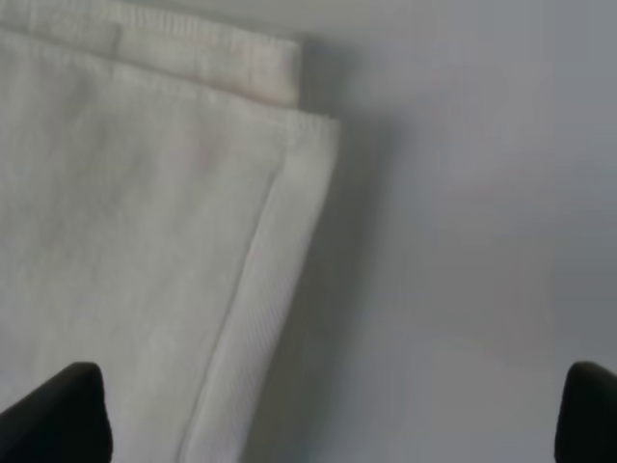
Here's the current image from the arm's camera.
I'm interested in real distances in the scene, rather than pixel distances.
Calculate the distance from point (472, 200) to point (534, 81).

4.6 centimetres

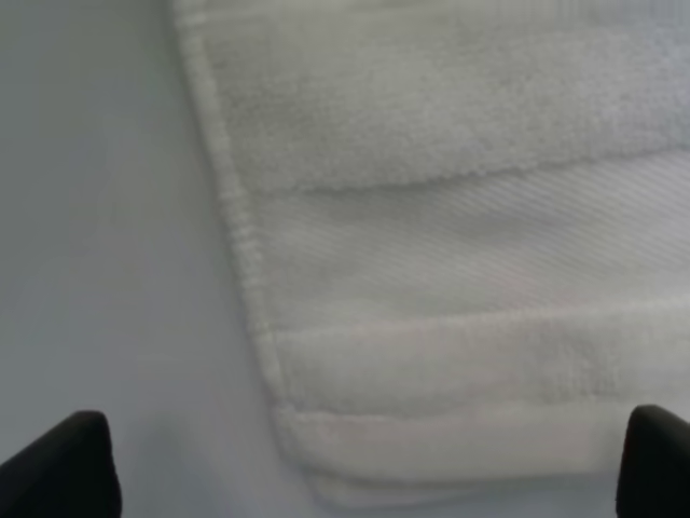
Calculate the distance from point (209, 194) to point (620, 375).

8.9 centimetres

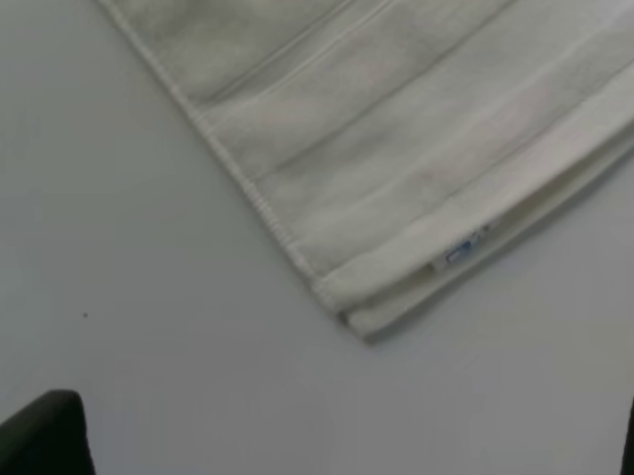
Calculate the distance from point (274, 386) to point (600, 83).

17.8 centimetres

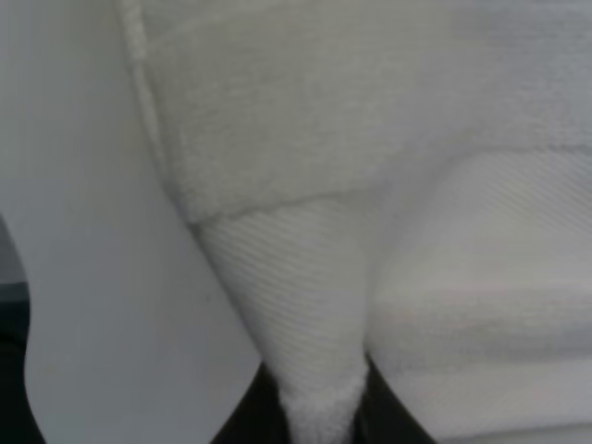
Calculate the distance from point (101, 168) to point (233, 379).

7.7 centimetres

